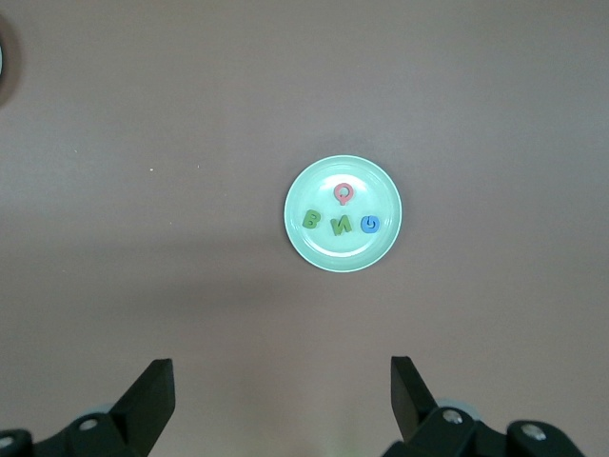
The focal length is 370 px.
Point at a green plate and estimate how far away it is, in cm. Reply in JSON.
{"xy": [343, 213], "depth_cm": 63.8}
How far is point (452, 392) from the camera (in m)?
0.689
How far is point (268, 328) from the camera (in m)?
0.672
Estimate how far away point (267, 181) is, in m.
0.638
